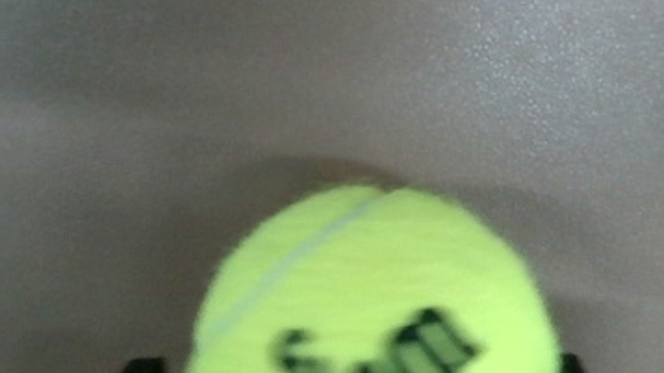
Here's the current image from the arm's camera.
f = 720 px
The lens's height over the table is 16.3 cm.
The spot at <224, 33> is 0.0 cm above the table.
